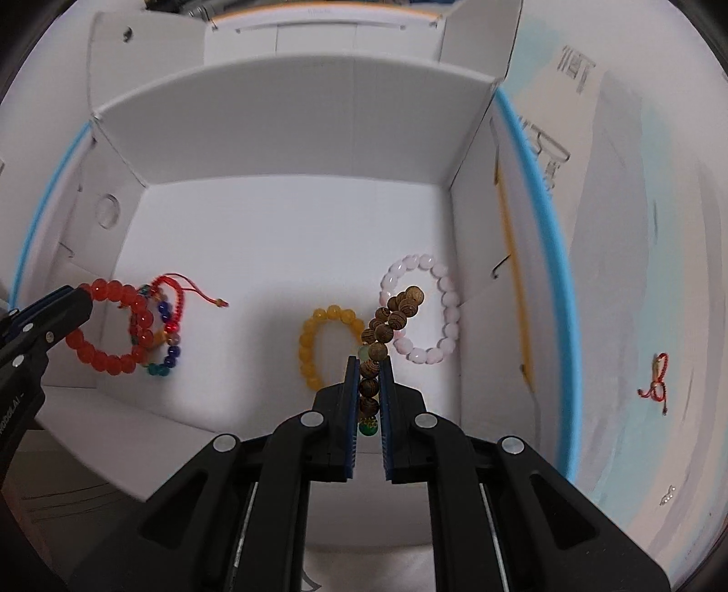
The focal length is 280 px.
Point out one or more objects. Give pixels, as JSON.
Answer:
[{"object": "red bracelet", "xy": [109, 332]}, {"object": "small red cord ornament", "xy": [657, 377]}, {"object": "brown wooden bracelet", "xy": [391, 323]}]

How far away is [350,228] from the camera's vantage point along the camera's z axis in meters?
0.219

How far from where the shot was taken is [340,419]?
7.8 cm

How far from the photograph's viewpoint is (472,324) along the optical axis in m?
0.179

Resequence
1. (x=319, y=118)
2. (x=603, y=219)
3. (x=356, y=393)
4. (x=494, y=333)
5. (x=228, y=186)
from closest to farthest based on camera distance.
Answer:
(x=356, y=393)
(x=494, y=333)
(x=319, y=118)
(x=228, y=186)
(x=603, y=219)

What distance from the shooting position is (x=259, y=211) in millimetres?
218

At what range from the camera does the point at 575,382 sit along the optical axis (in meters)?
0.079

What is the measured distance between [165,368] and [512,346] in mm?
238

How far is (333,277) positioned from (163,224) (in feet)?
0.595

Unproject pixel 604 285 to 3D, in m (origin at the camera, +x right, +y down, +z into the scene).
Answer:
(0.250, -0.012, 0.225)

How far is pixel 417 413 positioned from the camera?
3.18 inches

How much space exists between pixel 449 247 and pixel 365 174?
0.097 m

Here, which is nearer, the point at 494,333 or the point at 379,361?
the point at 379,361

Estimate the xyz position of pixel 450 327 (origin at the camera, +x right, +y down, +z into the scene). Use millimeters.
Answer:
(57, 22, 198)

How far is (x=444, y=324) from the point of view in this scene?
0.202 meters

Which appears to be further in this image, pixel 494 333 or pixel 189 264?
pixel 189 264

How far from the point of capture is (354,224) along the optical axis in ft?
0.723

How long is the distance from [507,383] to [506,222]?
0.279ft
